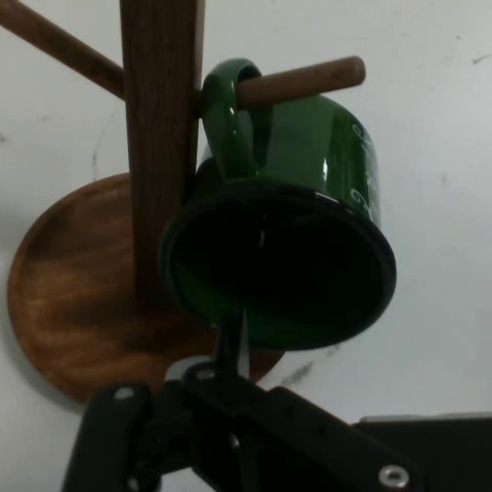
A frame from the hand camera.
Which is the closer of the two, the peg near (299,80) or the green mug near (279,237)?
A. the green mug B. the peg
B
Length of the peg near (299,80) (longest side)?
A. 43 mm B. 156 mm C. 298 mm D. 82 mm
A
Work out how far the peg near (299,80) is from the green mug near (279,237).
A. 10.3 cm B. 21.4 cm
A
